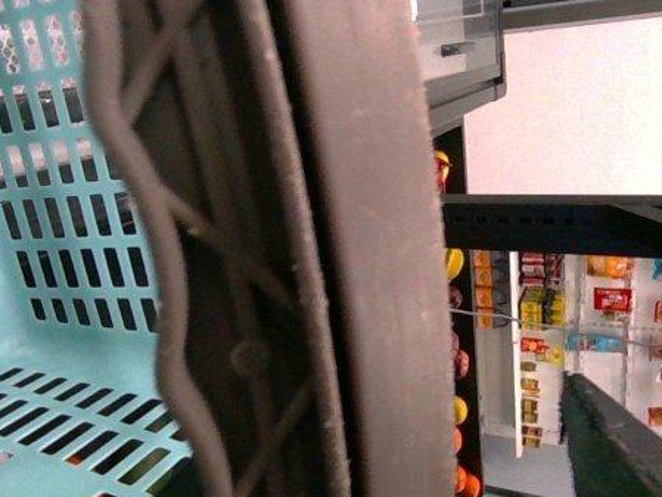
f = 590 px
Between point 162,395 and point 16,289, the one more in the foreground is point 162,395.
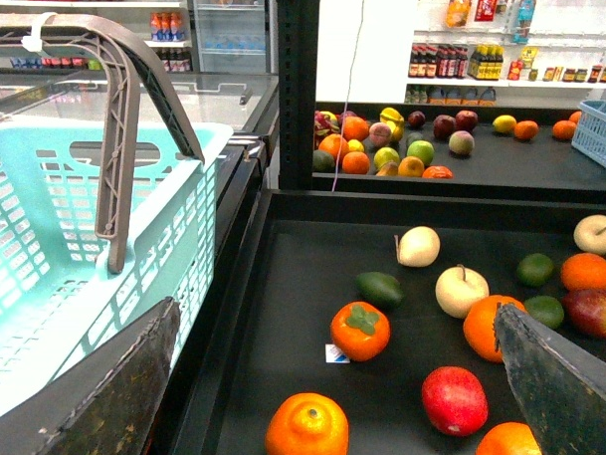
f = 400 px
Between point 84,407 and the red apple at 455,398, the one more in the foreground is point 84,407.
